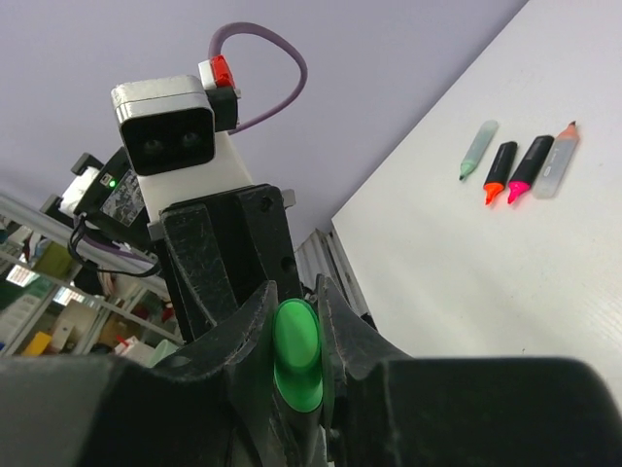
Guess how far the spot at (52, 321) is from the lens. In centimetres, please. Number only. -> 224
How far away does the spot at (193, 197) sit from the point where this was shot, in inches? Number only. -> 8
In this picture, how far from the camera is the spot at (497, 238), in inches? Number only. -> 18
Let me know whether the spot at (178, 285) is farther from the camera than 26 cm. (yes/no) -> No
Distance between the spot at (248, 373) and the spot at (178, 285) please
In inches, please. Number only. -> 6
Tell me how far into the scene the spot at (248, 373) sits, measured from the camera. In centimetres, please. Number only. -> 7
